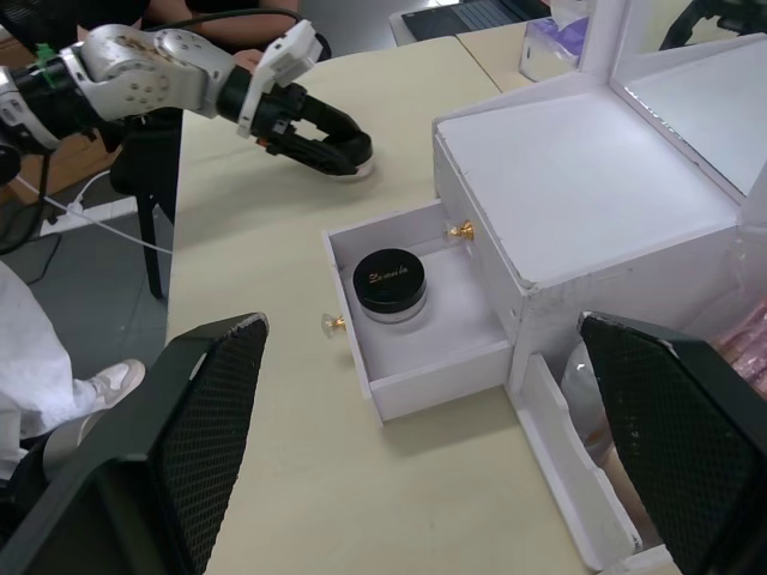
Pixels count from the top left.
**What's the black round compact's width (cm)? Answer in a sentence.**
That'd be about 5.1 cm.

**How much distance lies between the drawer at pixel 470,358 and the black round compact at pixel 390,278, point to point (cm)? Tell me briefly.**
Around 8.8 cm.

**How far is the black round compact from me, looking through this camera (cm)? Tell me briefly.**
Roughly 34.1 cm from the viewpoint.

